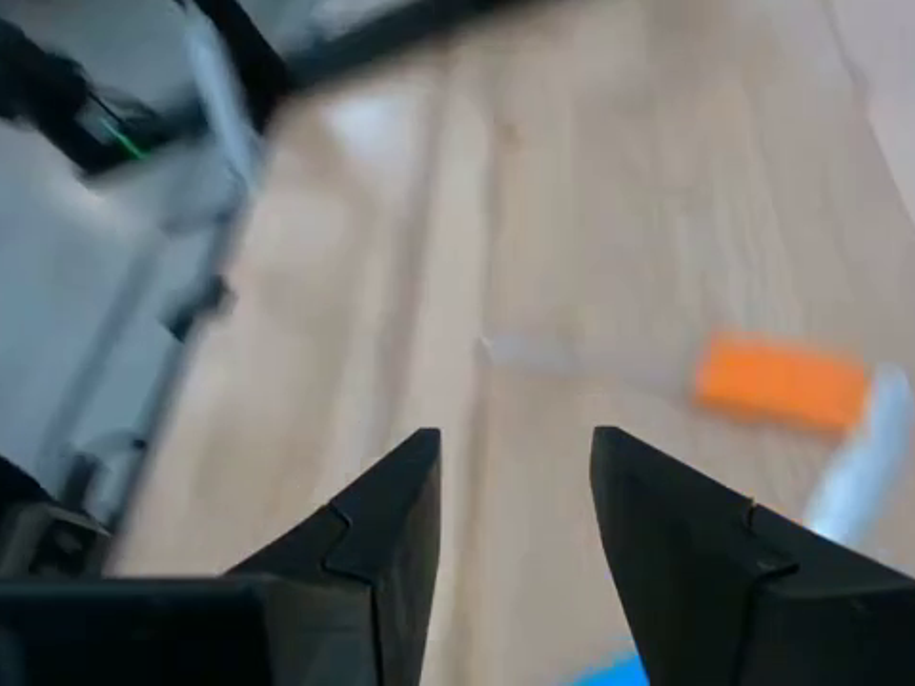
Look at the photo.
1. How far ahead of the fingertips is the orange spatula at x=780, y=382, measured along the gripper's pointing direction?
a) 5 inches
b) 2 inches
a
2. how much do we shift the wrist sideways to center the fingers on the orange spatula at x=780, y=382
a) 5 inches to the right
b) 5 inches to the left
a
